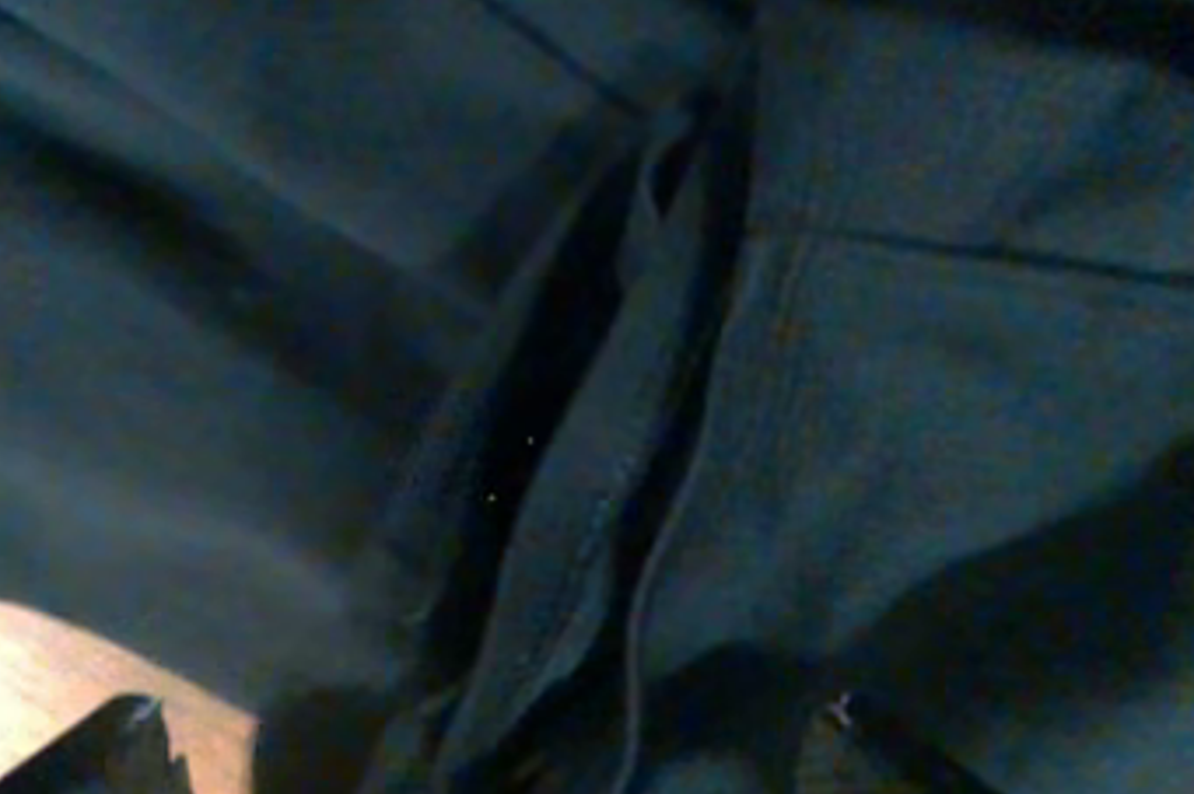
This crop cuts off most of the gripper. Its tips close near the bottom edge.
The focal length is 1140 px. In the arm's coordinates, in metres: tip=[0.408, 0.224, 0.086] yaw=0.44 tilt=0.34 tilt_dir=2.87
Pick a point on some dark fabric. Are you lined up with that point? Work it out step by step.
Dark fabric: pixel (509, 222)
Where the gripper would land: (638, 447)
Gap right in the image ~ -0.023 m
Gap up in the image ~ 0.034 m
Image right, in the arm's axes = (cos(yaw), sin(yaw)) = (cos(0.44), sin(0.44)) = (0.905, 0.426)
Image up, in the arm's axes = (-sin(yaw), cos(yaw)) = (-0.426, 0.905)
Move = gap right * image right + gap up * image up = -0.023 * (0.905, 0.426) + 0.034 * (-0.426, 0.905) = (-0.035, 0.021) m
Goal = tip + move = (0.408, 0.224) + (-0.035, 0.021) = (0.373, 0.245) m
Length of the move = sqrt((-0.035)**2 + 0.021**2) = 0.041 m
Lined up (within 0.02 m)? 0.041 >= 0.02, so no
